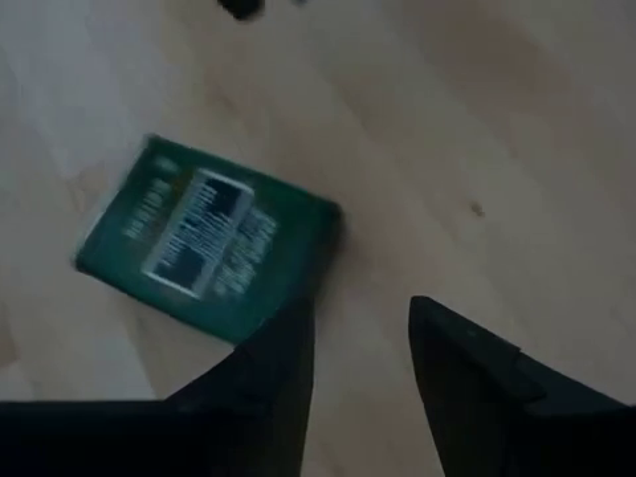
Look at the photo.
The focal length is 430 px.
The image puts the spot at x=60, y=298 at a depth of 17.9 cm.
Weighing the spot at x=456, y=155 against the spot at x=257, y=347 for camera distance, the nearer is the spot at x=257, y=347.
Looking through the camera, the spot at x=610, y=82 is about 18.5 cm away.
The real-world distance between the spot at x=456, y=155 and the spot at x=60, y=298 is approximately 17.7 cm.
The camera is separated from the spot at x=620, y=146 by 17.5 cm.
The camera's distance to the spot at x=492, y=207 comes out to 17.2 cm.
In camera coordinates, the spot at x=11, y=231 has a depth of 19.3 cm.
